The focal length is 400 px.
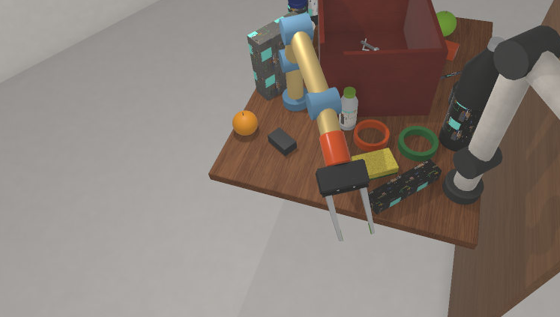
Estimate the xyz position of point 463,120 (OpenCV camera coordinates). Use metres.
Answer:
(0.433, -0.090, 0.917)

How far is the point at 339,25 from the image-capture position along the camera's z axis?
4.312ft

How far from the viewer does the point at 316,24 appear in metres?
1.37

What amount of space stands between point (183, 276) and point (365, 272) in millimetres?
828

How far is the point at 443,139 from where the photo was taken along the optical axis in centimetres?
100.9

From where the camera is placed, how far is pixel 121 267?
188.0 cm

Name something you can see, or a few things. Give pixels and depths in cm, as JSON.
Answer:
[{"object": "sponge", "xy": [378, 163], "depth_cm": 97.0}, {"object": "bottle", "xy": [348, 109], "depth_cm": 101.2}, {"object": "box", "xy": [403, 186], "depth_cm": 91.3}]

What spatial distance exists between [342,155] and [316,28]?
707mm

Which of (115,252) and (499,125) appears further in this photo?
(115,252)

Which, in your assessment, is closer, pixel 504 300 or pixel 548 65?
pixel 548 65

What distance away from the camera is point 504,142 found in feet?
4.50

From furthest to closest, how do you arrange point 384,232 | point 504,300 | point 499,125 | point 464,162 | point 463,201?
point 384,232 > point 504,300 > point 463,201 > point 464,162 > point 499,125

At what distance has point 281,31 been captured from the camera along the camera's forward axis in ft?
2.95

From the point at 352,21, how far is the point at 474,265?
0.96m

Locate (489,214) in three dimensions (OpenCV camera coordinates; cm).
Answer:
(72.8, 19.5, 135.0)

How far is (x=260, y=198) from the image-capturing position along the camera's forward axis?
80.21 inches

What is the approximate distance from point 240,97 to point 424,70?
165.5 centimetres

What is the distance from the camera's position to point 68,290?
183.7 cm
